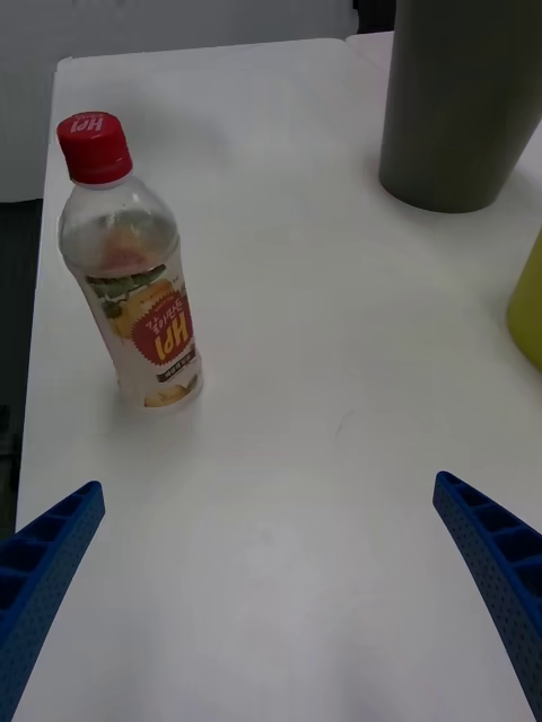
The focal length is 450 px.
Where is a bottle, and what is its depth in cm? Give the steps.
Position in the image: (127, 254)
Edges: (78, 282), (179, 238)
Apparent span = √((179 - 78)² + (282 - 238)²) = 110 px
Physical span ≈ 6.2 cm
Depth = focal length × physical span / apparent span = 450 × 6.2 / 110 = 25.4 cm
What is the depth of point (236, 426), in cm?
34.4
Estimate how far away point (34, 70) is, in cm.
148.7
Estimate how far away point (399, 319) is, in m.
0.419
